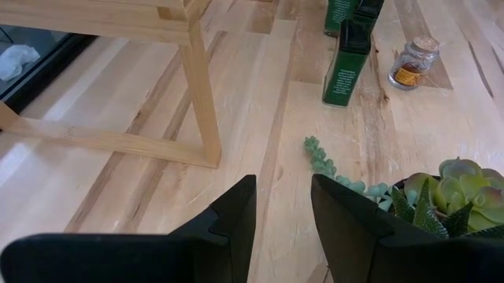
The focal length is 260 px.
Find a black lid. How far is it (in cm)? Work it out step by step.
Position in the image: (356, 31)
Endpoints: (340, 34), (370, 39)
Size in the image = √((370 - 340)² + (39 - 34)²) = 30 px
Real size ≈ 3.2 cm
Depth = focal length · real size / size in the image = 260 · 3.2 / 30 = 27.7 cm
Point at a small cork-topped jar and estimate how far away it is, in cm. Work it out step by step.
Position in the image: (419, 56)
Endpoints: (401, 53), (427, 71)
Size in the image = √((427 - 401)² + (71 - 53)²) = 32 px
Real size ≈ 3.9 cm
Depth = focal length · real size / size in the image = 260 · 3.9 / 32 = 31.7 cm
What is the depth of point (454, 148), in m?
0.286
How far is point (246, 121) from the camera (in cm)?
31.0
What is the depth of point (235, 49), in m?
0.398
